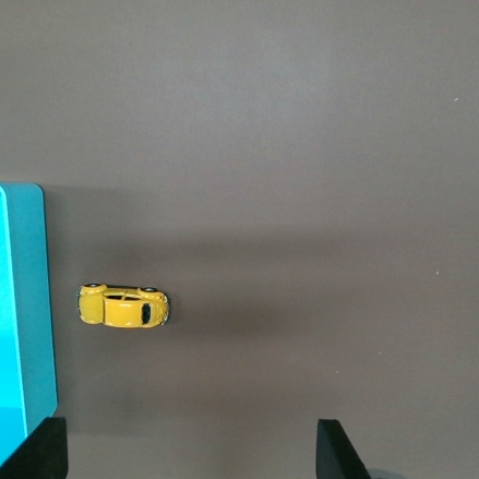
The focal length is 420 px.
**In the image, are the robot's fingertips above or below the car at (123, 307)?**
below

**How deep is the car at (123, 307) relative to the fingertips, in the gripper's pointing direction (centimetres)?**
32.8

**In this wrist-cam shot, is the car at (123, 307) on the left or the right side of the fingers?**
left

